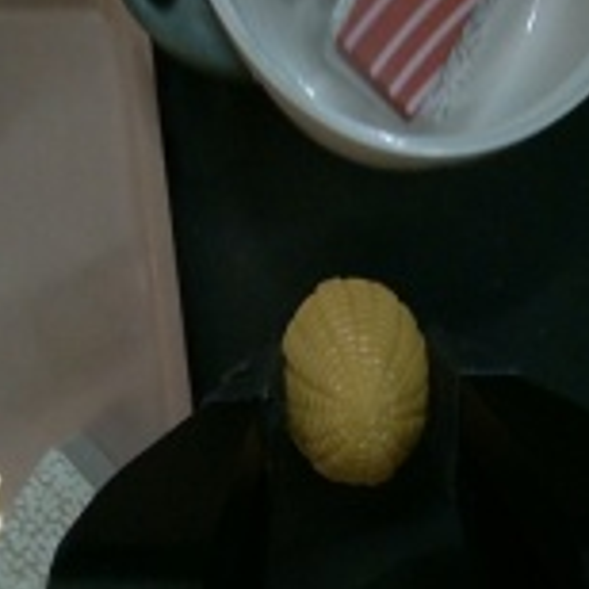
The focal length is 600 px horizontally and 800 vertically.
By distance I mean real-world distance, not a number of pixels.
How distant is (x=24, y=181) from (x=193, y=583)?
0.133 m

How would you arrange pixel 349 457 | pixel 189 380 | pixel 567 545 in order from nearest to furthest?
pixel 567 545 < pixel 349 457 < pixel 189 380

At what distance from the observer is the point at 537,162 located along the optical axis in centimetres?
18.1

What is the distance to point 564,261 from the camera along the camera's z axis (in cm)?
18.0

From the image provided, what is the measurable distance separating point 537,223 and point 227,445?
12.4 cm

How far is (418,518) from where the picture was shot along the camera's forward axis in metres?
0.180

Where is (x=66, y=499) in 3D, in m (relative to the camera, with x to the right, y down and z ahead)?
(-0.058, 0.039, 0.157)

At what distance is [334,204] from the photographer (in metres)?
0.182

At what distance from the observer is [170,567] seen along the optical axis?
0.241ft

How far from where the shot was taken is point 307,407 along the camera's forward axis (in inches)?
5.12

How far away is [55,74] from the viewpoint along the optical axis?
0.179 m

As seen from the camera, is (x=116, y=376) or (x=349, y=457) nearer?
(x=349, y=457)

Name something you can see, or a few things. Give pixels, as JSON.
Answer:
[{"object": "white bowl", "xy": [296, 101]}]

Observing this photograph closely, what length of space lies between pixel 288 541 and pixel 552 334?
9.3 centimetres

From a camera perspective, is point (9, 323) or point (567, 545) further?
point (9, 323)

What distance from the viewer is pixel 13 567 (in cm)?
15.8

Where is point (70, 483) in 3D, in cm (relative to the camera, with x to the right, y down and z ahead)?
(-5.7, 3.6, 15.7)
